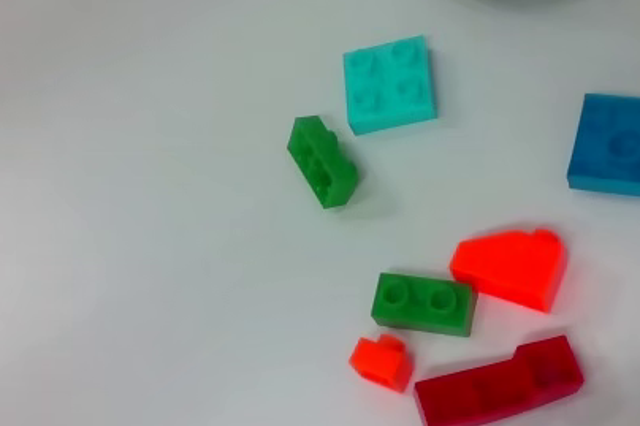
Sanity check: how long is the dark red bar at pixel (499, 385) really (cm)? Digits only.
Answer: 5.0
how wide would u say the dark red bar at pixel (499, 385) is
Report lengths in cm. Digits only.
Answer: 1.7
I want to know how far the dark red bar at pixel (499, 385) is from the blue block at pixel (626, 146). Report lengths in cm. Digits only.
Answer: 8.8
